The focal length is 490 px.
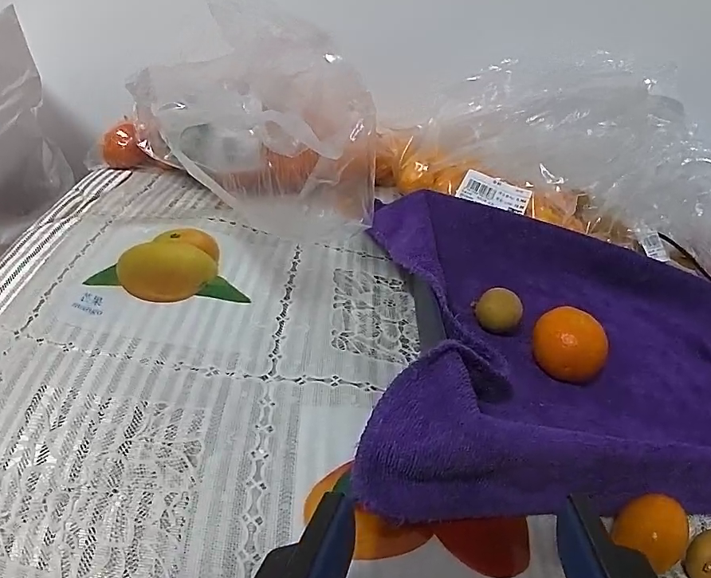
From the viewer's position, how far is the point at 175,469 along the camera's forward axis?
154 millimetres

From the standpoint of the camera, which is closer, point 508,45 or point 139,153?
point 139,153

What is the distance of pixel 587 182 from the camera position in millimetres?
411

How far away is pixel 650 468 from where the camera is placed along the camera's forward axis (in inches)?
6.00

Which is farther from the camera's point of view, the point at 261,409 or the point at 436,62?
the point at 436,62

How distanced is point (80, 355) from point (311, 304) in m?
0.12

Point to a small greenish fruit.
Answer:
[498, 311]

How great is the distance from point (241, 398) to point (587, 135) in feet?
1.32

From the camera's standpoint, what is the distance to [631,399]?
0.23 meters

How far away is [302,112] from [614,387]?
0.24 m

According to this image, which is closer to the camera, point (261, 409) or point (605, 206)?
point (261, 409)

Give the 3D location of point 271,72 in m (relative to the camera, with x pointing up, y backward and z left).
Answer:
(0.121, -0.252, 0.051)

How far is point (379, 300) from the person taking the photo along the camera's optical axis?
266mm

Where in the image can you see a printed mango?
[170,269]

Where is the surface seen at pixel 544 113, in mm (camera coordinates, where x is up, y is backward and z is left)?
(174, -423, -170)

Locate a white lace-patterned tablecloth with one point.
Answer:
[90,384]

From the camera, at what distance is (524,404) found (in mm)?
209

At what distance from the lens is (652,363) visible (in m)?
0.27

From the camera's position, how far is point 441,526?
0.500 feet

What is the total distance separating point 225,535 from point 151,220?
21.1 cm
